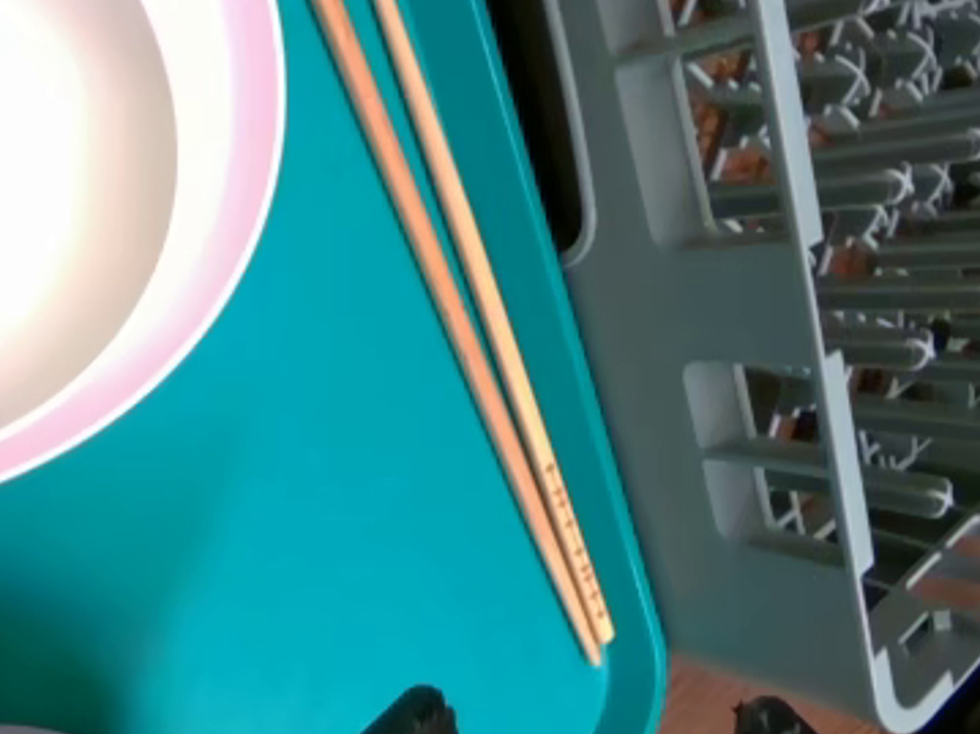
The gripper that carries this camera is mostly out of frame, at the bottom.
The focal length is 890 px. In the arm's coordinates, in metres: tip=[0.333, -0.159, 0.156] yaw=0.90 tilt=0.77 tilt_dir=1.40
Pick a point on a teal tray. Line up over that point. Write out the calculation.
Teal tray: at (186, 601)
Spot straight below the gripper: (167, 491)
Offset right in the image: about 0.003 m
Offset up in the image: about -0.030 m
Image right, in the arm's axes = (cos(yaw), sin(yaw)) = (cos(0.90), sin(0.90)) = (0.622, 0.783)
Image up, in the arm's axes = (-sin(yaw), cos(yaw)) = (-0.783, 0.622)
Move = offset right * image right + offset up * image up = 0.003 * (0.622, 0.783) + (-0.030) * (-0.783, 0.622) = (0.025, -0.016) m
New position = tip + move = (0.333, -0.159) + (0.025, -0.016) = (0.358, -0.175) m
Distance to move = sqrt(0.025^2 + (-0.016)^2) = 0.030 m
Already lined up (within 0.02 m)? 0.030 >= 0.02, so no
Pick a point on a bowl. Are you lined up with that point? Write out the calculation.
Bowl: at (4, 115)
Spot straight below the gripper: (167, 491)
Offset right in the image: about -0.032 m
Offset up in the image: about 0.085 m
Image right, in the arm's axes = (cos(yaw), sin(yaw)) = (cos(0.90), sin(0.90)) = (0.622, 0.783)
Image up, in the arm's axes = (-sin(yaw), cos(yaw)) = (-0.783, 0.622)
Move = offset right * image right + offset up * image up = -0.032 * (0.622, 0.783) + 0.085 * (-0.783, 0.622) = (-0.086, 0.028) m
New position = tip + move = (0.333, -0.159) + (-0.086, 0.028) = (0.247, -0.131) m
Distance to move = sqrt((-0.086)^2 + 0.028^2) = 0.090 m
Lined up (within 0.02 m)? 0.090 >= 0.02, so no
